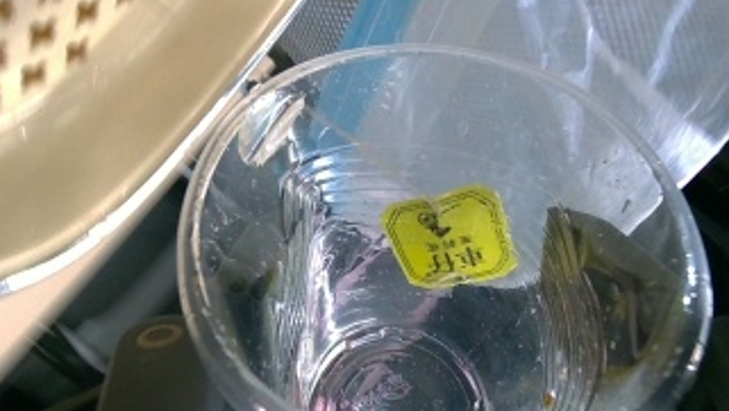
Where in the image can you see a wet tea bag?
[596,269]

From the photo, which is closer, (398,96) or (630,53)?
(398,96)

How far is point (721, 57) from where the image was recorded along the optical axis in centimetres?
18.5

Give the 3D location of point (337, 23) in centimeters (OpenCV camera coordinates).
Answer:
(-1.4, -9.4, 25.6)

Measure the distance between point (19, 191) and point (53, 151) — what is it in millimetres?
12

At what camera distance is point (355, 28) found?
0.725ft

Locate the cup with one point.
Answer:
(443, 269)

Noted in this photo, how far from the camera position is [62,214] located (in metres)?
0.118

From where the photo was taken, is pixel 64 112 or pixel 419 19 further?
pixel 419 19

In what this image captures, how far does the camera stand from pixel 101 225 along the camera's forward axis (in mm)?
124

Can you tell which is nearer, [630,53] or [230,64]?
[230,64]

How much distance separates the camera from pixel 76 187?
0.397ft

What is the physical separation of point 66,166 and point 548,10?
16.4 centimetres

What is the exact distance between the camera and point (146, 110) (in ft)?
0.427

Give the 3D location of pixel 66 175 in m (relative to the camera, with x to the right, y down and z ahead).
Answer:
(-0.071, -0.007, 0.120)

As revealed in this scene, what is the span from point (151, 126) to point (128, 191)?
0.018 meters

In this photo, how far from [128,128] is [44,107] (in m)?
0.018

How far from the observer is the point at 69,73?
118mm

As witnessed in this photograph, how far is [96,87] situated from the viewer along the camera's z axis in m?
0.123
